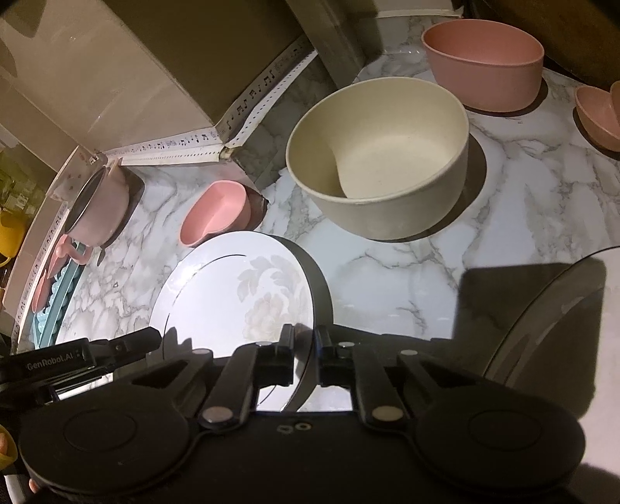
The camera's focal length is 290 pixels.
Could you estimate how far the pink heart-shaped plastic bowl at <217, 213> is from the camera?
Around 27.1 centimetres.
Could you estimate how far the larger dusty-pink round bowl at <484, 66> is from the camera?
Around 14.0 centimetres.
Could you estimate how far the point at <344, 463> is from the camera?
Around 4.3 centimetres.
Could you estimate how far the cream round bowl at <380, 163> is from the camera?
Around 21.2 centimetres.
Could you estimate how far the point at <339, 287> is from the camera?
Around 18.3 centimetres.
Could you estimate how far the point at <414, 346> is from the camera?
Around 14.8 centimetres.
